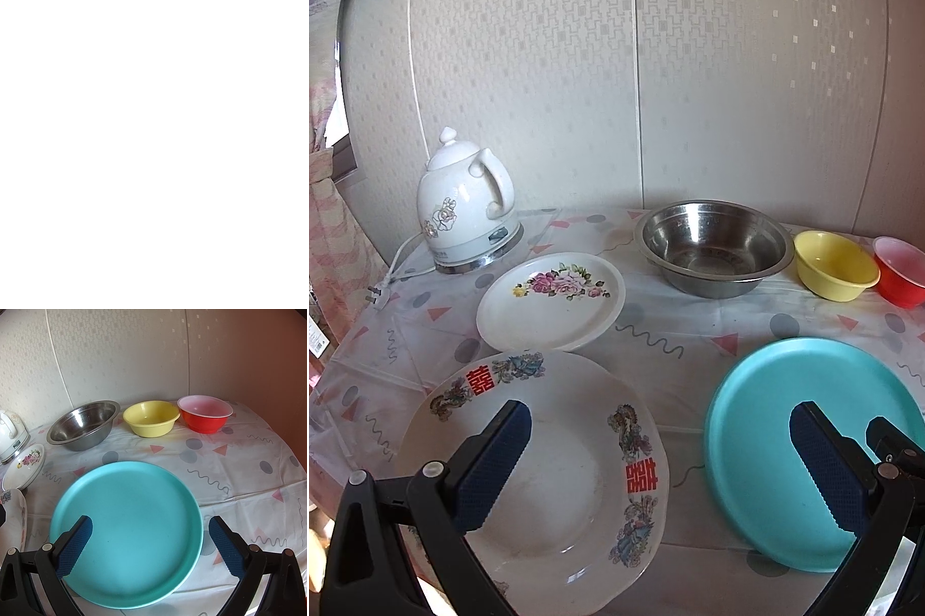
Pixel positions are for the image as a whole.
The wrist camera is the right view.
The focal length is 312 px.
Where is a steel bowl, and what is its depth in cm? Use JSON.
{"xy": [713, 246], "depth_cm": 39.8}
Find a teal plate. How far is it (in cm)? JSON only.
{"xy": [769, 413], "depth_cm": 22.5}
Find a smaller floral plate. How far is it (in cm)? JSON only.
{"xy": [551, 302], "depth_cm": 32.1}
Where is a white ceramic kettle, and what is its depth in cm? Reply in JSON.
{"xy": [465, 206], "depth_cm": 32.4}
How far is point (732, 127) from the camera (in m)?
0.40
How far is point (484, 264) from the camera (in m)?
0.38
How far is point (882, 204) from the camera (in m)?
0.45
